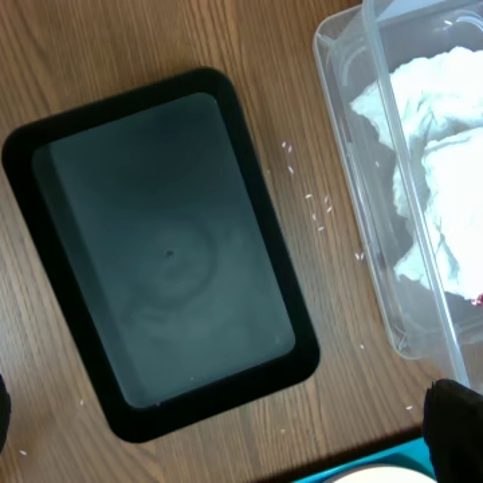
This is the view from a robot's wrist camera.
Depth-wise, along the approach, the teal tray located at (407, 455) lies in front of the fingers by 22 centimeters.
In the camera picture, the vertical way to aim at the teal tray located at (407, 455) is down.
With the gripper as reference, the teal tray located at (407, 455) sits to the right.
